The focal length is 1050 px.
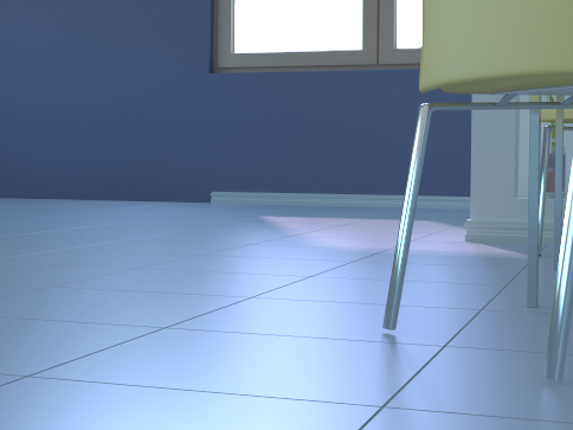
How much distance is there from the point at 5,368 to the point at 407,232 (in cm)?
56

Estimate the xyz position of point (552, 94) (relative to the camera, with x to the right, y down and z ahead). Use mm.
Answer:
(368, -168, 1457)

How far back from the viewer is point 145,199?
590cm

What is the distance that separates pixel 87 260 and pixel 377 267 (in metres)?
0.67

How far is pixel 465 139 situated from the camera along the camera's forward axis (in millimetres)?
5327

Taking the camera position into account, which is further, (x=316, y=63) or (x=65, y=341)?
(x=316, y=63)

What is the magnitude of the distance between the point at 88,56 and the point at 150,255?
3.64m

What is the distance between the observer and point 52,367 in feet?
3.86

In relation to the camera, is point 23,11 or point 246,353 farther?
point 23,11

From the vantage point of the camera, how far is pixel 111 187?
5959 mm

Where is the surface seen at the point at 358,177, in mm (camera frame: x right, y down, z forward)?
(375, -199, 5511)

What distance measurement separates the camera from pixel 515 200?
311cm

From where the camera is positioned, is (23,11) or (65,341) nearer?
(65,341)

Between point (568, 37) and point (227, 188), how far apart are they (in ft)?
15.2

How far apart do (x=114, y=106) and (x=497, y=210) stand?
10.8ft

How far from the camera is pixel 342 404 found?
1013 millimetres

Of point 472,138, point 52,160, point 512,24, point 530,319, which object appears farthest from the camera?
point 52,160

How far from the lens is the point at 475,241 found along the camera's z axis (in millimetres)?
3135

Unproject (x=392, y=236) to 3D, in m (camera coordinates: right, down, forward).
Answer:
(0.33, 0.07, 3.32)

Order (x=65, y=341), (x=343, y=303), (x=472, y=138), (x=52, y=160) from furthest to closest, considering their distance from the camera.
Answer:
(x=52, y=160) → (x=472, y=138) → (x=343, y=303) → (x=65, y=341)

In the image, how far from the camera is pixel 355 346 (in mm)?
1332

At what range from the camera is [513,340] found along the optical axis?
1.39 m

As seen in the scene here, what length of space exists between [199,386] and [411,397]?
0.71 feet
